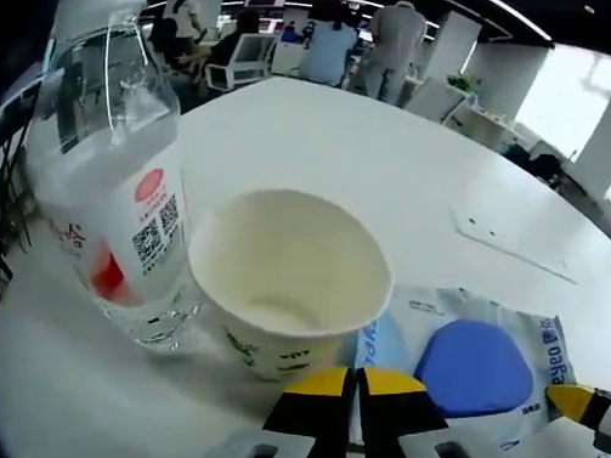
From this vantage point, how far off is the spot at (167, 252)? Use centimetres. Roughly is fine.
8 centimeters.
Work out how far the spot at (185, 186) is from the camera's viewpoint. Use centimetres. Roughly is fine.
24 centimeters.
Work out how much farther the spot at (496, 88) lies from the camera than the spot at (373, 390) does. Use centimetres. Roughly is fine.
326 centimeters.
